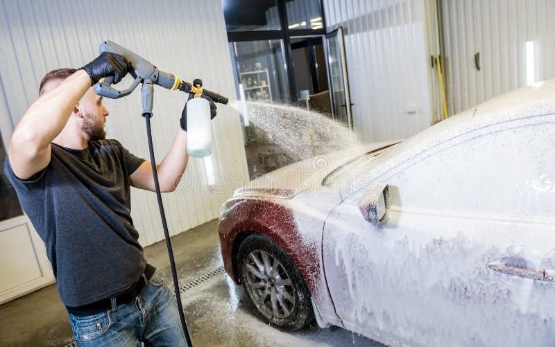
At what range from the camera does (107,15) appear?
4.49 metres

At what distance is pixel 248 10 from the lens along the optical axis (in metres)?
6.59

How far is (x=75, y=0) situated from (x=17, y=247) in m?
2.79

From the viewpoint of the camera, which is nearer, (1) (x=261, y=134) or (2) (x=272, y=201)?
(2) (x=272, y=201)

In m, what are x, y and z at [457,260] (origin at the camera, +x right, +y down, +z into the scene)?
(0.79, 0.38, 1.66)

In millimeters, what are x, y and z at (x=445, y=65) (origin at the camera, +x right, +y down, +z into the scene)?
(3043, -1957, 6852)

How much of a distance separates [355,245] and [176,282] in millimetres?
942

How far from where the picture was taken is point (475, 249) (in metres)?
1.61

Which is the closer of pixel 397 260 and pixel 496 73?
pixel 397 260

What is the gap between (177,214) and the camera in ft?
17.1

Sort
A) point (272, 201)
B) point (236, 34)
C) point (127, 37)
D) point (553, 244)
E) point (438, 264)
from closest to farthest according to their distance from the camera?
point (553, 244) → point (438, 264) → point (272, 201) → point (127, 37) → point (236, 34)

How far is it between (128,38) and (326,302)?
4.01m

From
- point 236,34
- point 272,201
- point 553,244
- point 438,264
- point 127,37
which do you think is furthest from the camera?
point 236,34

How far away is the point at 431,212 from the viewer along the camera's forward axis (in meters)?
1.79

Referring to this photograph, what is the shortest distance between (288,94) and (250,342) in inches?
207

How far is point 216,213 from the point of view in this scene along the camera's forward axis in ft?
18.3

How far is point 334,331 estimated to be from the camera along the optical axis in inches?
106

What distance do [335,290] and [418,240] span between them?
25.3 inches

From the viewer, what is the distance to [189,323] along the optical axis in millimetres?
3070

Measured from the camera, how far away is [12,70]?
390 centimetres

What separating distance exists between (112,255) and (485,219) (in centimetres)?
157

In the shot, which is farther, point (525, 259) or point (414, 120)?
point (414, 120)

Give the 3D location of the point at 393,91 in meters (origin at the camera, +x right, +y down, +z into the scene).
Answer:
(2.11, -1.49, 6.91)
